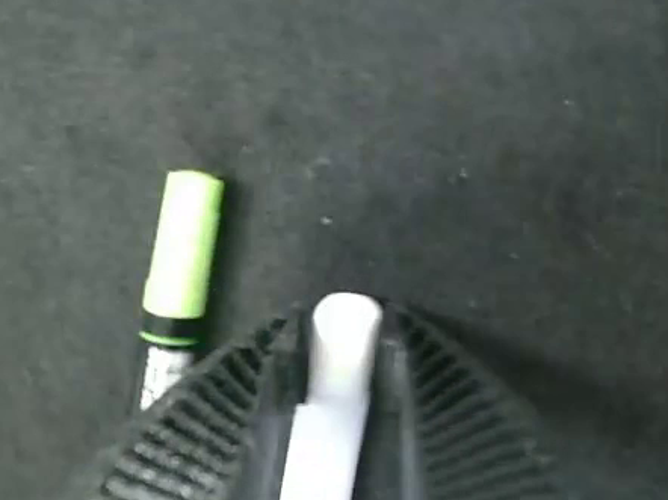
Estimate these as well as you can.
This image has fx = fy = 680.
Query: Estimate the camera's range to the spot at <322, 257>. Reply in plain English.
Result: By my estimate, the spot at <322, 257> is 126 mm from the camera.
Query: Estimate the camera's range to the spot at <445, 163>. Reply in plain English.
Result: By my estimate, the spot at <445, 163> is 121 mm from the camera.
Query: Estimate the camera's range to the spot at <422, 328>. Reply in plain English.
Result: By my estimate, the spot at <422, 328> is 116 mm from the camera.
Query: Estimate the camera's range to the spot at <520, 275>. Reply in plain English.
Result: By my estimate, the spot at <520, 275> is 118 mm from the camera.
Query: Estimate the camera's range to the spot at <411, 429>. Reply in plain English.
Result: By my estimate, the spot at <411, 429> is 101 mm from the camera.
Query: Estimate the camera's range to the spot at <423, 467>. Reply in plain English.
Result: By my estimate, the spot at <423, 467> is 94 mm from the camera.
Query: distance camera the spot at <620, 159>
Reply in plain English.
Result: The distance between the camera and the spot at <620, 159> comes out to 113 mm.
